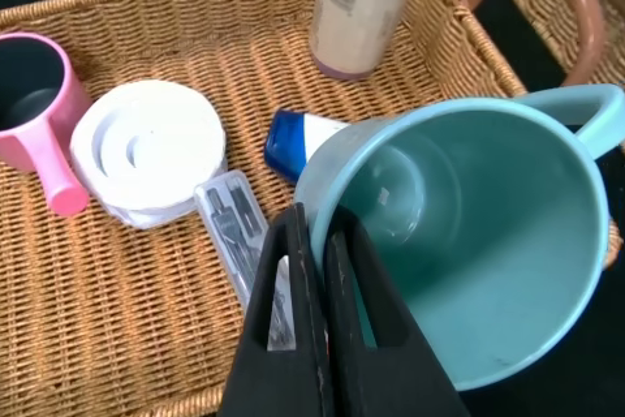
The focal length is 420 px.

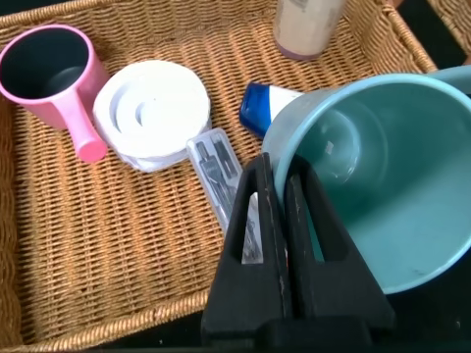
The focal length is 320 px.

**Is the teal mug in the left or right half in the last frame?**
Right.

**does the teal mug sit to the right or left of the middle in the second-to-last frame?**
Right.

